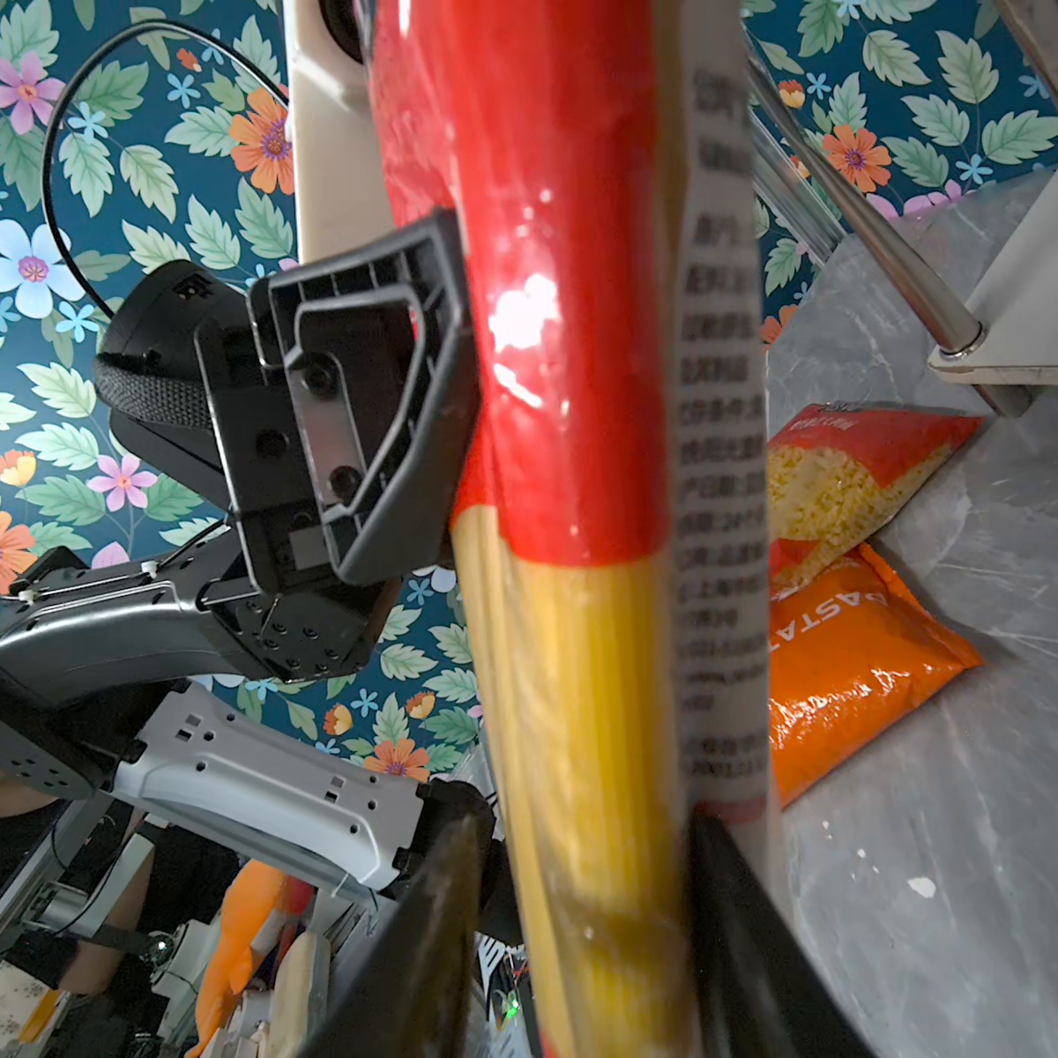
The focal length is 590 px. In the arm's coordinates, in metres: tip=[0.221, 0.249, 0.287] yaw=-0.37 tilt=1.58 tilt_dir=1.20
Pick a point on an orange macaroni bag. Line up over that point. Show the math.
Orange macaroni bag: pixel (864, 655)
Going straight down, the gripper lands: below the image
Gap right in the image ≈ 0.010 m
Gap up in the image ≈ 0.215 m
Image right, in the arm's axes = (cos(yaw), sin(yaw)) = (cos(-0.37), sin(-0.37)) = (0.932, -0.362)
Image up, in the arm's axes = (-sin(yaw), cos(yaw)) = (0.362, 0.932)
Move = gap right * image right + gap up * image up = 0.010 * (0.932, -0.362) + 0.215 * (0.362, 0.932) = (0.087, 0.197) m
Goal = tip + move = (0.221, 0.249) + (0.087, 0.197) = (0.308, 0.446) m
Length of the move = sqrt(0.087^2 + 0.197^2) = 0.215 m
Already lined up (within 0.02 m)? 0.215 >= 0.02, so no
